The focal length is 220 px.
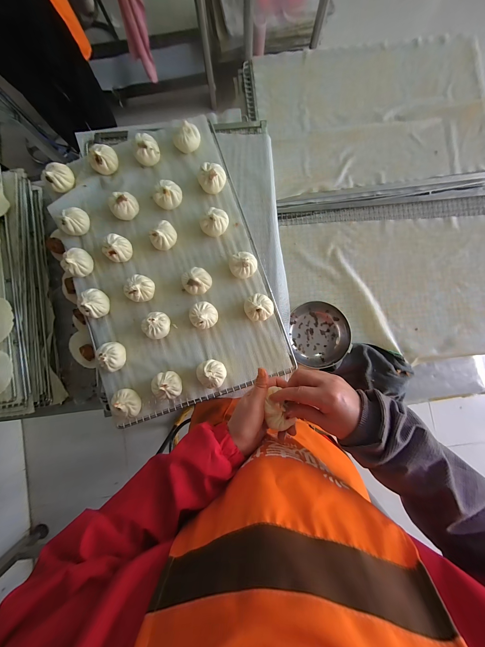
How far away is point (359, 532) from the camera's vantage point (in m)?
0.21

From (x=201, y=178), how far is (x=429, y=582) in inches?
24.44

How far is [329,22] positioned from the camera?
1216 mm

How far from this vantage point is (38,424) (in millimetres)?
1410

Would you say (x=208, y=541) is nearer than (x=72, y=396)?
Yes

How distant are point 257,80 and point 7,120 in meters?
1.12

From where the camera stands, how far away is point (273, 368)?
46.1cm

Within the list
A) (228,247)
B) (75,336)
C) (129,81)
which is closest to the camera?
(228,247)

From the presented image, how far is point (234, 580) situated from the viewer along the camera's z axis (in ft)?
0.55

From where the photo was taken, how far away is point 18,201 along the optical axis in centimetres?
56.3

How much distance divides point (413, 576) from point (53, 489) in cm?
197.6

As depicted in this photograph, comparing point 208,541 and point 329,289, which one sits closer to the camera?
point 208,541

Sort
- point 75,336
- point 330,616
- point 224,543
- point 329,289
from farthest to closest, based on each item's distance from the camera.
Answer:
point 75,336 > point 329,289 > point 224,543 > point 330,616

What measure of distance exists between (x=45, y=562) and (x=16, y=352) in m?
0.46

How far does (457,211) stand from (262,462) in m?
0.74

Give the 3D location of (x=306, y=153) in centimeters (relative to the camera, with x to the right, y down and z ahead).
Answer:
(16.7, -43.9, 57.7)

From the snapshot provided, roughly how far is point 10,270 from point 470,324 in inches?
43.64

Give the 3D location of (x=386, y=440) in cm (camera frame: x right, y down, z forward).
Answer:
(16.4, 13.3, 25.5)

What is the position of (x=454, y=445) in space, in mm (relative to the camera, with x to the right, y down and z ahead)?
(1247, 720, 1312)

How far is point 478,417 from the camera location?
1.36m

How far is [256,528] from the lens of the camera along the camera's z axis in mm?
198

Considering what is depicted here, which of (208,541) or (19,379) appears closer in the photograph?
(208,541)

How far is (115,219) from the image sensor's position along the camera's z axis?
48.0cm
